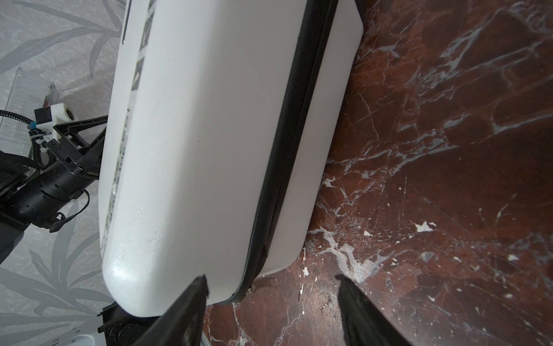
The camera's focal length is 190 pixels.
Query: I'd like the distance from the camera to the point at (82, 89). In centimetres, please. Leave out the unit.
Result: 56.8
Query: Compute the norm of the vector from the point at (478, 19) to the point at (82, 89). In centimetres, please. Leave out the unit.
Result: 83.7
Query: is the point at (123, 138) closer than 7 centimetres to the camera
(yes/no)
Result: No
